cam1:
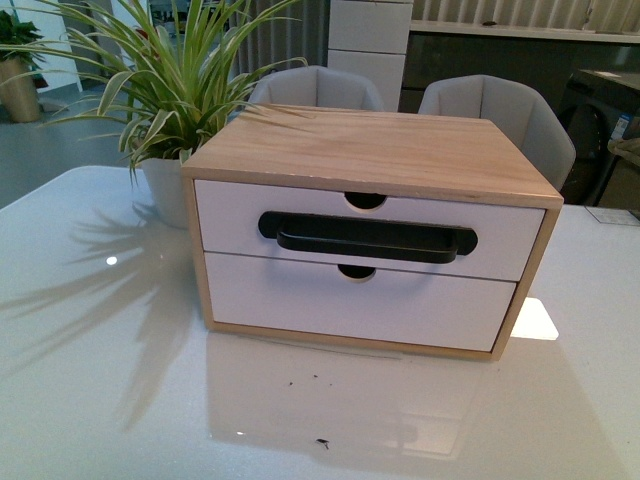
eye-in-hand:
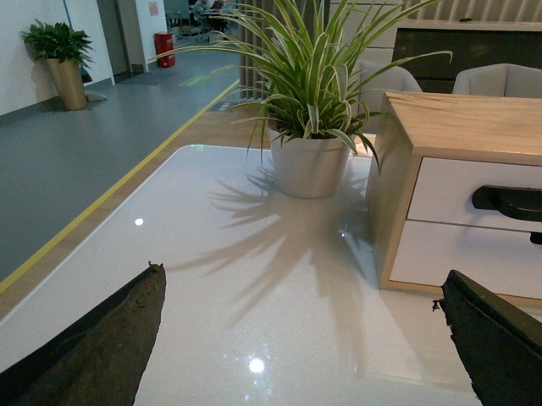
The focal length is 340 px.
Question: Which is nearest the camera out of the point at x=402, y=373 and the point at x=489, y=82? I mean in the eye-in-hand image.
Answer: The point at x=402, y=373 is closer.

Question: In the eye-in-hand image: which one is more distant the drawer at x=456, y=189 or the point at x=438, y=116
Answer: It would be the point at x=438, y=116.

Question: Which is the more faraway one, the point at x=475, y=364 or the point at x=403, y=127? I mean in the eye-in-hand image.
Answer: The more distant is the point at x=403, y=127.

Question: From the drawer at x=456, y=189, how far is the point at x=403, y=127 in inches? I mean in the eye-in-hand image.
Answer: I get 3.7 inches.

